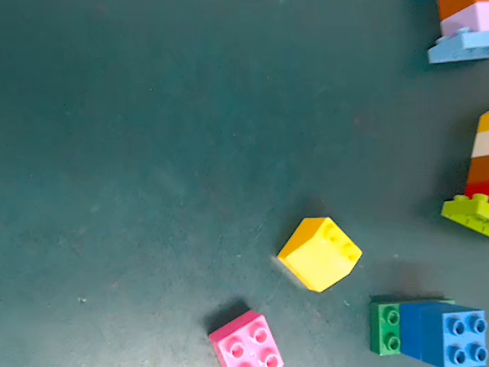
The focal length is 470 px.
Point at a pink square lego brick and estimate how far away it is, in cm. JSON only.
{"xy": [242, 343], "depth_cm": 26.2}
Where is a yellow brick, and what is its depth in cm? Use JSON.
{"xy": [321, 256], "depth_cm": 27.5}
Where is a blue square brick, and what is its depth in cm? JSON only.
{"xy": [441, 328], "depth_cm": 27.5}
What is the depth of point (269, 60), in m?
0.30
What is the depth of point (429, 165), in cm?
33.1
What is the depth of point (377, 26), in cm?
32.3
